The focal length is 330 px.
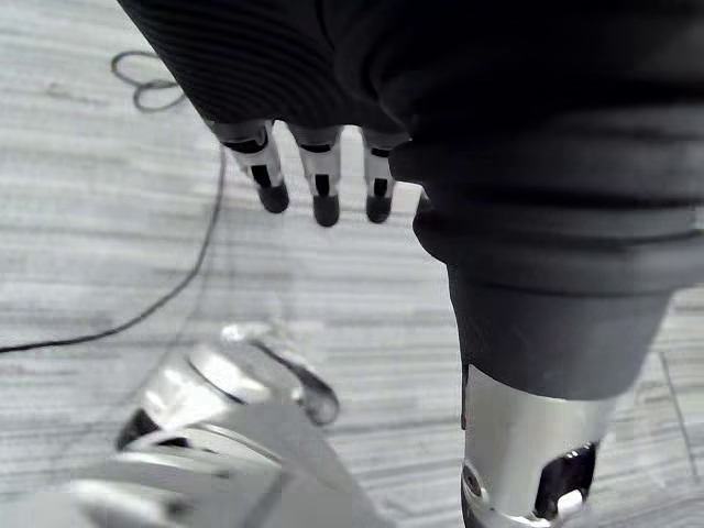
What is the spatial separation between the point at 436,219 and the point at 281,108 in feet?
0.209

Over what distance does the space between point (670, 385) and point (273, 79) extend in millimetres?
1131

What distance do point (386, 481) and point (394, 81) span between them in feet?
2.047

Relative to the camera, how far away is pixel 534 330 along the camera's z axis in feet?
0.188

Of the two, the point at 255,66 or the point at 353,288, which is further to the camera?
the point at 353,288

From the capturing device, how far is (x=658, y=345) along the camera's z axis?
0.859m

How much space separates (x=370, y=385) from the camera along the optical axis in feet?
1.974

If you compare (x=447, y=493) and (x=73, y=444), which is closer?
(x=73, y=444)

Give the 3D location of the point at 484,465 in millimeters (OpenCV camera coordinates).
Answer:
(27, 42, 73)

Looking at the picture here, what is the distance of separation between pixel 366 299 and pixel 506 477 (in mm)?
586

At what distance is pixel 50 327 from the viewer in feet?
1.590

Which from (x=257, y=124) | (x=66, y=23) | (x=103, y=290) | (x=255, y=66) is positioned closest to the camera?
(x=255, y=66)

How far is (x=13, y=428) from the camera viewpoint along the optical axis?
1.416 ft

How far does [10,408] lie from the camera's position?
439 mm

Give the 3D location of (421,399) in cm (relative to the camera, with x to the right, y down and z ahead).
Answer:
(11.4, 23.3, 62.1)

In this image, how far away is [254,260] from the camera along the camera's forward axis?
61.6cm

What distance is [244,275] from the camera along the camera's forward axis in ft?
1.973

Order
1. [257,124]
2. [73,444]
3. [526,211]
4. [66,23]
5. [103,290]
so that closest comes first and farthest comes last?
[526,211] < [257,124] < [73,444] < [103,290] < [66,23]

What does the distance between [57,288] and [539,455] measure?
66.2cm

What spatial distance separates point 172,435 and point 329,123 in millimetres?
201

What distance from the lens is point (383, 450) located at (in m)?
0.571

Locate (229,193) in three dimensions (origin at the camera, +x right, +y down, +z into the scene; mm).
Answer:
(-254, -158, 646)

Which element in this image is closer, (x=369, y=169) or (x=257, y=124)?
(x=257, y=124)
